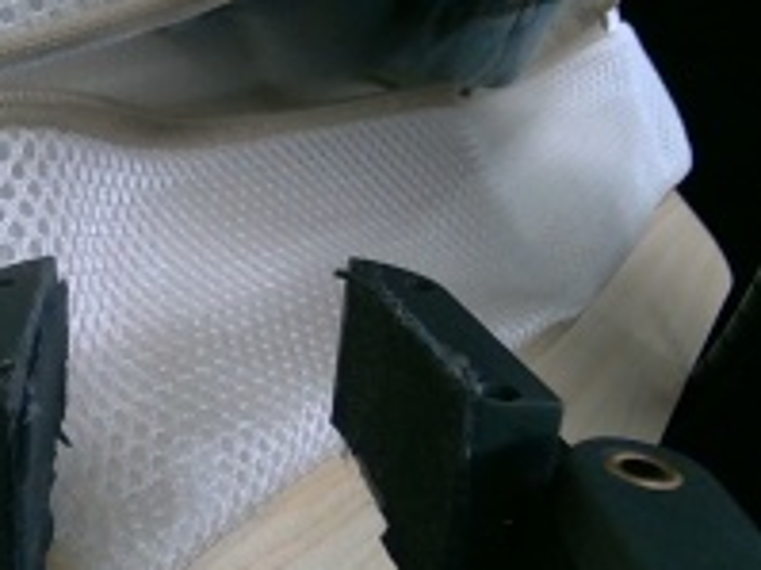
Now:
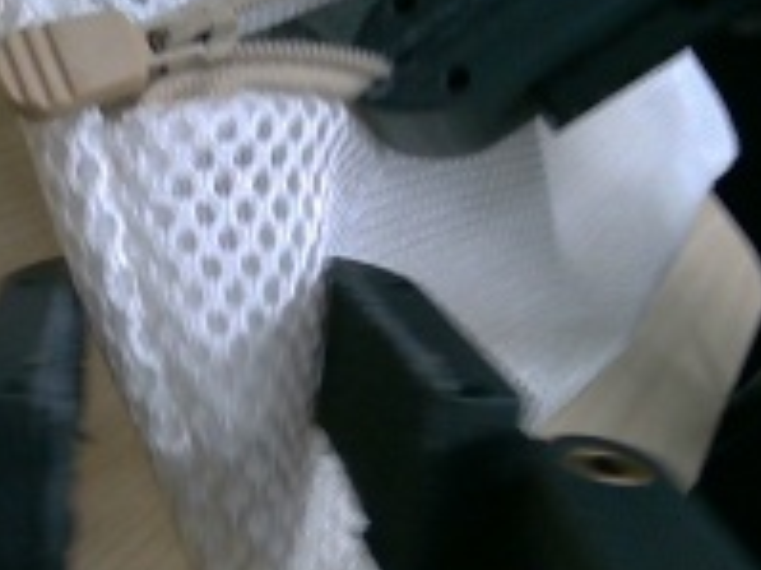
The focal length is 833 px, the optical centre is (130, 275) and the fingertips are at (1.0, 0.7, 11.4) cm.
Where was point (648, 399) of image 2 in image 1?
[606, 367]
